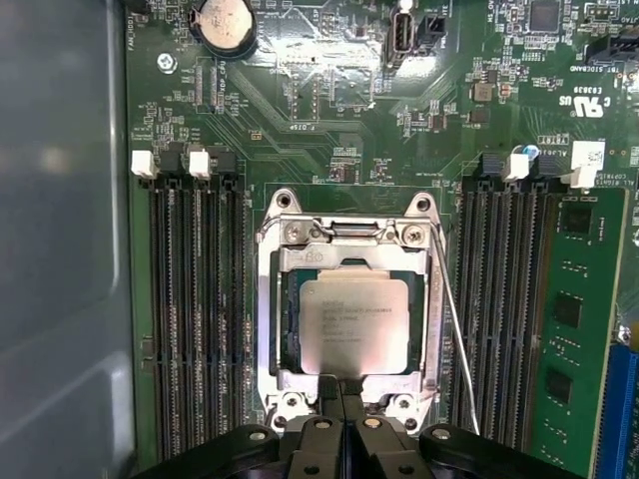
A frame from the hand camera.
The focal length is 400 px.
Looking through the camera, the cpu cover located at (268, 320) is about 6 in away.
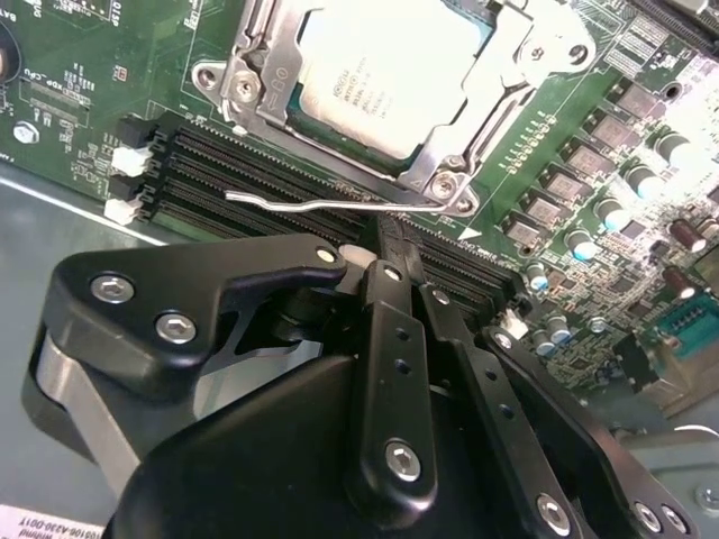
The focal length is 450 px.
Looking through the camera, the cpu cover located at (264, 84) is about 5 in away.
